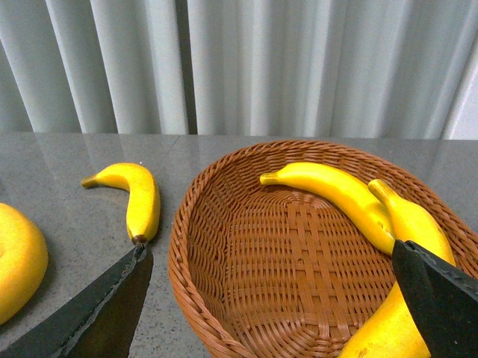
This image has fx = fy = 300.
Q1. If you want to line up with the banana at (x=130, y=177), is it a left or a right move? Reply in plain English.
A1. From the hand's current position, the banana at (x=130, y=177) is to the left.

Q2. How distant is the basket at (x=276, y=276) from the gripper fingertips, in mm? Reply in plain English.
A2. The separation between the fingertips and the basket at (x=276, y=276) measures 195 mm.

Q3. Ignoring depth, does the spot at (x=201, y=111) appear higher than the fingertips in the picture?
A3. Yes.

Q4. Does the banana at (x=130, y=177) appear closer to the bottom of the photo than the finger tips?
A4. No.

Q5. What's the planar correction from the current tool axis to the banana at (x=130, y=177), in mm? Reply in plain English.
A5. The sideways and vertical offset from the gripper's axis to the banana at (x=130, y=177) is 157 mm to the left and 125 mm down.

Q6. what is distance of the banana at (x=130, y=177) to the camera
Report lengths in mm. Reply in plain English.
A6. The banana at (x=130, y=177) appears at a camera distance of 402 mm.

